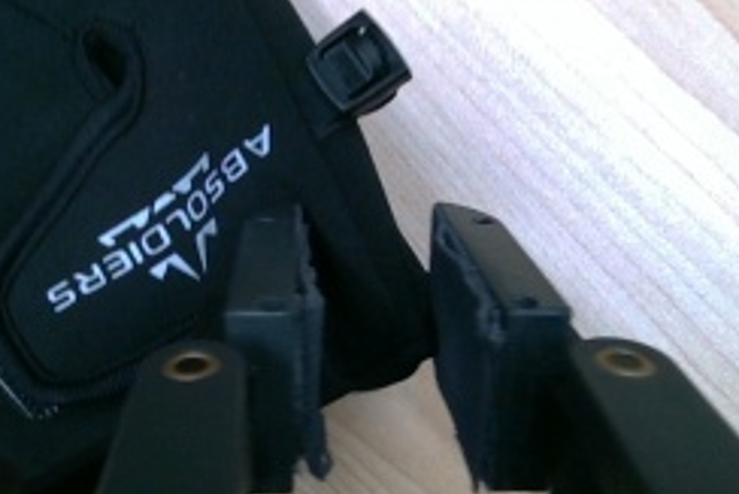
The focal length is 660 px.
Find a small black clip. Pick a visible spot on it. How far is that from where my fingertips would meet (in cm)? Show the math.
Where the fingertips would meet: pixel (362, 250), depth ~ 11.2 cm
Small black clip: pixel (358, 68), depth ~ 10.0 cm
Ahead = object depth - fingertip depth = 10.0 - 11.2 = -1.2 cm
Right of the fingertips ~ -0.2 cm
Down from the fingertips ~ -2.8 cm
Straight-line distance = sqrt(ahead**2 + right**2 + down**2) = sqrt((-1.2)**2 + (-0.2)**2 + (-2.8)**2) = 3.1 cm
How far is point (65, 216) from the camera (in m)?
0.118
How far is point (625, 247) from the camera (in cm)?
14.8
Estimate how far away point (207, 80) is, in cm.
11.8
